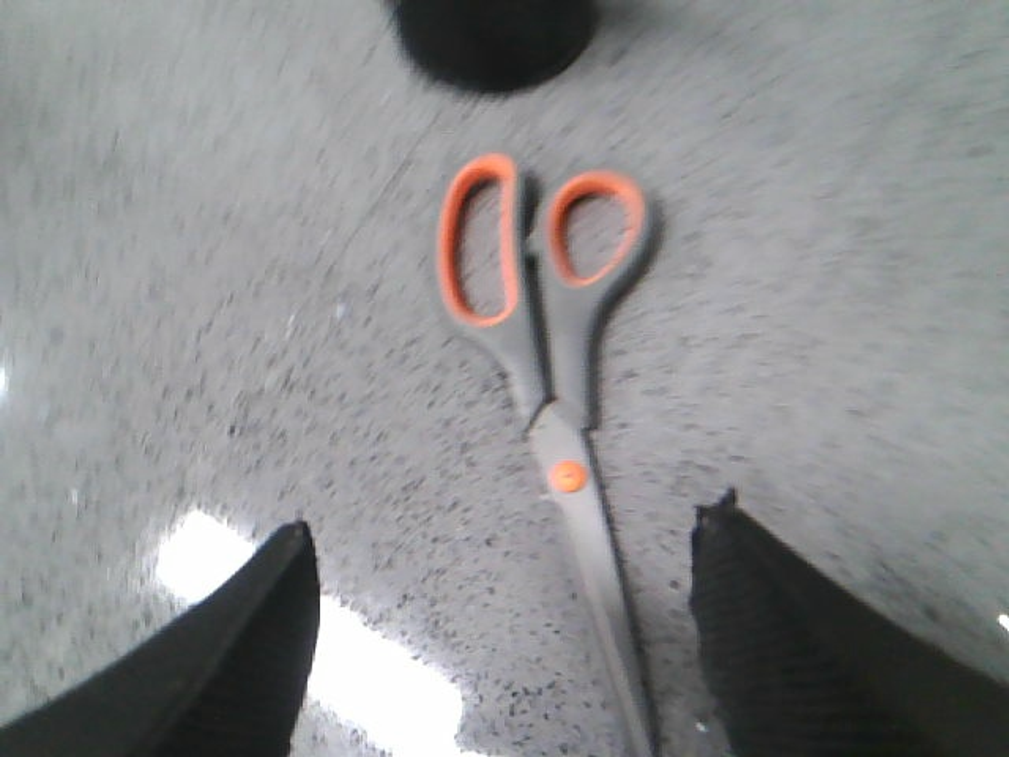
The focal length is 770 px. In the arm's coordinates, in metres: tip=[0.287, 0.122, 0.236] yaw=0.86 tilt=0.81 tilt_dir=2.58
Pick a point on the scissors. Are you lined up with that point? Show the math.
Scissors: pixel (541, 338)
Where the gripper would land if lowered straight down: (582, 641)
Offset right in the picture ≈ -0.005 m
Offset up in the picture ≈ 0.093 m
Picture right, in the arm's axes = (cos(yaw), sin(yaw)) = (cos(0.86), sin(0.86)) = (0.652, 0.758)
Picture up, in the arm's axes = (-sin(yaw), cos(yaw)) = (-0.758, 0.652)
Move = offset right × picture right + offset up × picture up = -0.005 × (0.652, 0.758) + 0.093 × (-0.758, 0.652) = (-0.074, 0.057) m
Goal = tip + move = (0.287, 0.122) + (-0.074, 0.057) = (0.213, 0.179) m
Distance to move = √((-0.074)² + 0.057²) = 0.093 m
Lined up (within 0.02 m)? 0.093 ≥ 0.02, so no
